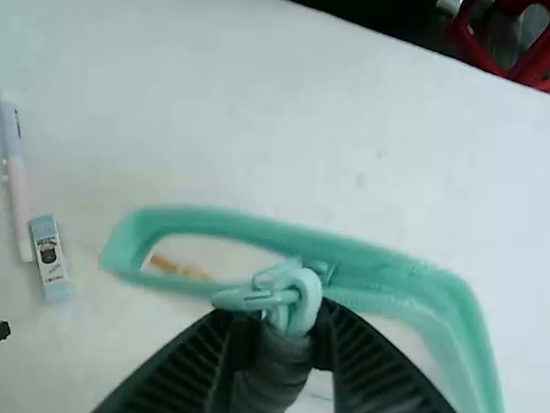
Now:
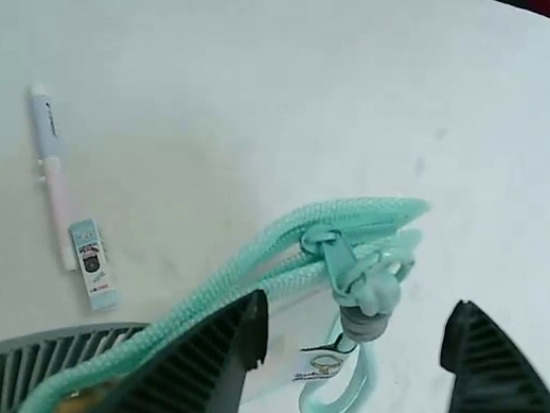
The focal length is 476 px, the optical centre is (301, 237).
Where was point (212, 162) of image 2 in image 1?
[169, 169]
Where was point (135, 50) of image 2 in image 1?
[102, 68]
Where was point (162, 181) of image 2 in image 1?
[121, 183]
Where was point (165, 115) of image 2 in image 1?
[127, 126]
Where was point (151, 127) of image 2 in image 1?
[113, 136]
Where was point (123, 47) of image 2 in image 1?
[91, 65]
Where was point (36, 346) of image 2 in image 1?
moved
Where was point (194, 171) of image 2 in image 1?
[152, 176]
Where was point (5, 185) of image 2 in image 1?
out of view
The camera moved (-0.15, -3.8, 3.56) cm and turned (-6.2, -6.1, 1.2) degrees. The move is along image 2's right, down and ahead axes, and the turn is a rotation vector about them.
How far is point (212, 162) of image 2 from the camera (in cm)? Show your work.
In image 1: (169, 169)
Lens distortion: small
Corrected for the turn = (169, 169) rotated by (6.2, 6.1, -1.2) degrees = (218, 120)
Parallax in y = 120 - 162 = -42 px
Pixels from centre = 120 - 237 = -117 px
Depth = (focal length * move down - pixels from centre * move ahead) / parallax = (476 * (-3.8) - (-117) * 3.56) / (-42) = (-1808.8 - (-416.52)) / (-42) = -1392.28 / (-42) = 33.1 cm
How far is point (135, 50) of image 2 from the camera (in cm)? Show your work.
In image 1: (102, 68)
Lens distortion: small
Corrected for the turn = (102, 68) rotated by (6.2, 6.1, -1.2) degrees = (148, 19)
Parallax in y = 19 - 50 = -31 px
Pixels from centre = 19 - 237 = -218 px
Depth = (focal length * move down - pixels from centre * move ahead) / parallax = (476 * (-3.8) - (-218) * 3.56) / (-31) = (-1808.8 - (-776.08)) / (-31) = -1032.72 / (-31) = 33.3 cm
